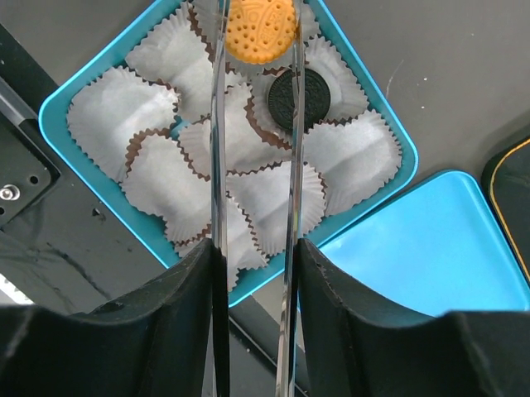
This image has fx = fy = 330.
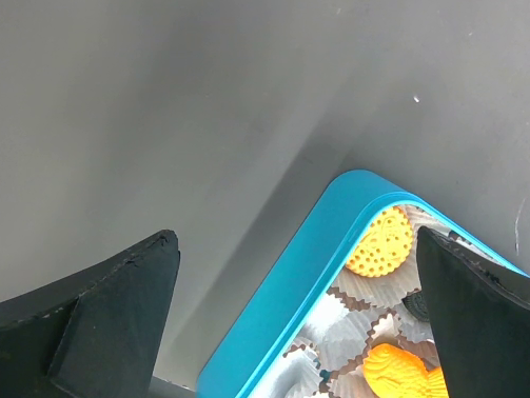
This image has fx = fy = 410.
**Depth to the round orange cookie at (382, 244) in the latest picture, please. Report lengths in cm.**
roughly 24.1 cm

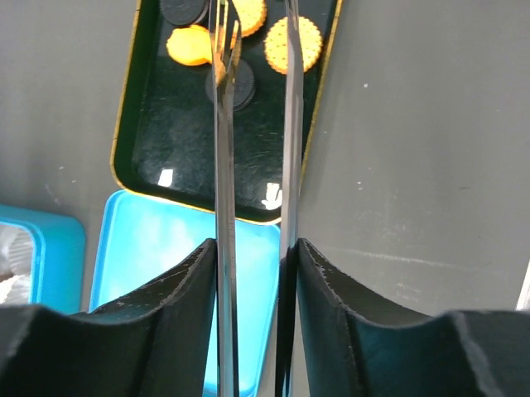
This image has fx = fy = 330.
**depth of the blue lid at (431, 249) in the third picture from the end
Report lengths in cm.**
roughly 28.8 cm

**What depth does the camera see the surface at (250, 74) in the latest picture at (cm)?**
roughly 28.4 cm

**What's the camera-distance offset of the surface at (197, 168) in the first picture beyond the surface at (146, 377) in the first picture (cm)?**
roughly 18.0 cm

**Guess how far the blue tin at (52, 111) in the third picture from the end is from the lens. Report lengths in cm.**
roughly 20.6 cm

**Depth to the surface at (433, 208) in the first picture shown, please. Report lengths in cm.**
roughly 27.8 cm

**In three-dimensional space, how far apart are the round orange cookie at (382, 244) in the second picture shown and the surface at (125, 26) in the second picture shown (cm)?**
roughly 18.1 cm

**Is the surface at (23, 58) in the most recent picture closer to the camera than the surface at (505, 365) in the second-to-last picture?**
no

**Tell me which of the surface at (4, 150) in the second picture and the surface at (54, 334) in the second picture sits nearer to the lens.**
the surface at (54, 334) in the second picture

